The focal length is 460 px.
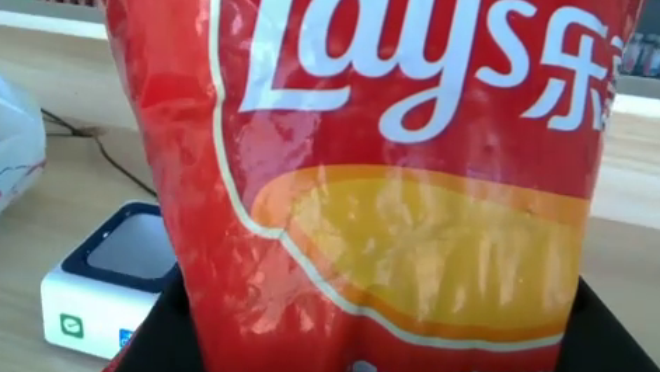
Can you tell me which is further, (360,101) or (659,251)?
(659,251)

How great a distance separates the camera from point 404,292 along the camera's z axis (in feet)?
0.209

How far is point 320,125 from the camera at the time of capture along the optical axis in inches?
2.40

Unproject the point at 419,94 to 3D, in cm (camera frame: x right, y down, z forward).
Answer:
(1.2, -1.2, 6.1)

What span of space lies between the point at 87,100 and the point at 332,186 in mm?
740

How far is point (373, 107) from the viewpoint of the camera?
6.1cm

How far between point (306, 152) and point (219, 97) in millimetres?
14

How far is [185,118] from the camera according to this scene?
63 millimetres

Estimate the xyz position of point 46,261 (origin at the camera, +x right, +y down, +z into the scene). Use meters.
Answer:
(-0.251, 0.068, 0.407)

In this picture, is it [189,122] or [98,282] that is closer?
[189,122]

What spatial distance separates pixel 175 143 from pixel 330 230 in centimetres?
2.5

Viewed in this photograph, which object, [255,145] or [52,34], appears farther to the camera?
[52,34]

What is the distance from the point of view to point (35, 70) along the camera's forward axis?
2.298 ft

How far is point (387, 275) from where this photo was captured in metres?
0.063

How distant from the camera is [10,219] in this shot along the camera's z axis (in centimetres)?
45.7

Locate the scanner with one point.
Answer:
(108, 285)

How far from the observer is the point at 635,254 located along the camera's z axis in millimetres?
486
